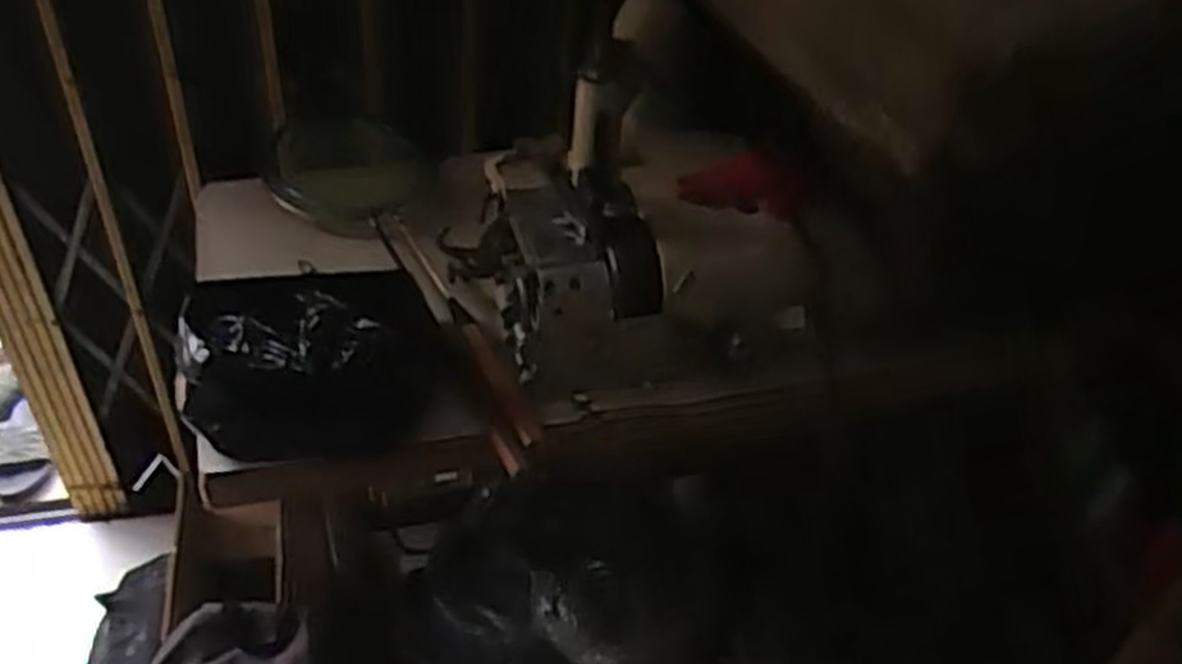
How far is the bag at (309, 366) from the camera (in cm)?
102.7
